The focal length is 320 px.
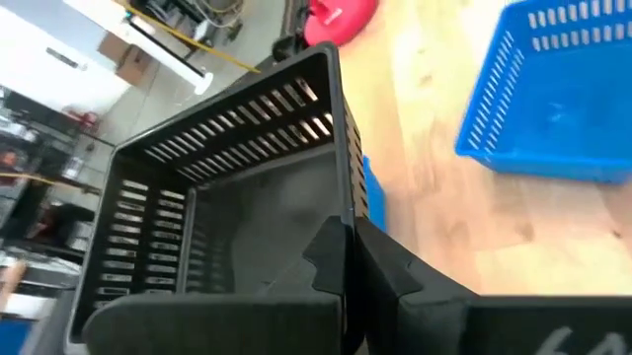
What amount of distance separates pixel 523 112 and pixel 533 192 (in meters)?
0.078

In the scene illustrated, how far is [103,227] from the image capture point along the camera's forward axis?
6.82 inches

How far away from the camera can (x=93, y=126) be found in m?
4.546

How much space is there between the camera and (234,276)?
179 millimetres

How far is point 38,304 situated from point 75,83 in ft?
11.022

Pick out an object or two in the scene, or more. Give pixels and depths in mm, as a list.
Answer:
- black basket [227,197]: 202 mm

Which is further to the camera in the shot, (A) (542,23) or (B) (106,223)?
(A) (542,23)

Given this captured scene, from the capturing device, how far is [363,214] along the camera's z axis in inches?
4.66

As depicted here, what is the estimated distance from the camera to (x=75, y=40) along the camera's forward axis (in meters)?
4.241

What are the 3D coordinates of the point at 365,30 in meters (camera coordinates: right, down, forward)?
(0.075, -0.240, 0.507)

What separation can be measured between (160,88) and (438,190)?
188.18 inches

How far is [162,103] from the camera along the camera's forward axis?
3.978 m

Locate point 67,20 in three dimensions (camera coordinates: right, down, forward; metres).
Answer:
(-3.309, -2.120, 4.175)

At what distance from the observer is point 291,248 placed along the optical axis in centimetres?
16.5

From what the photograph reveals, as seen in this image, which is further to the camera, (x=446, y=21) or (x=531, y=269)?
(x=446, y=21)

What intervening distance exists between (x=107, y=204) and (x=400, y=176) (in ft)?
0.875

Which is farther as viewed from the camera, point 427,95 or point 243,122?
point 427,95

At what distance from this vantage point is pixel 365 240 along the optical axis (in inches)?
3.41
